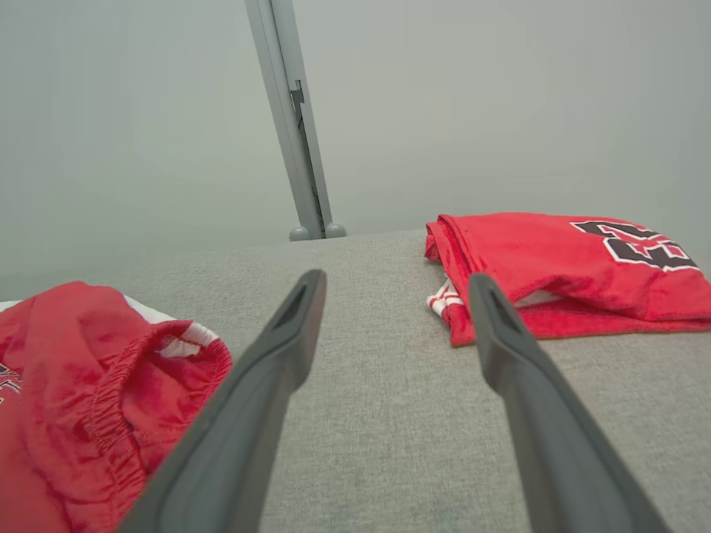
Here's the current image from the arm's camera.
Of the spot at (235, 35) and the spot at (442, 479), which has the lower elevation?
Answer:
the spot at (442, 479)
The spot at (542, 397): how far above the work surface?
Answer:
12.4 cm
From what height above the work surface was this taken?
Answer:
18.6 cm
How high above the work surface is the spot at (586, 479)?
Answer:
12.4 cm
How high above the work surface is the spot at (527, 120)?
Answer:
4.7 cm
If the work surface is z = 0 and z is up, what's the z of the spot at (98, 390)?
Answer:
3.0 cm
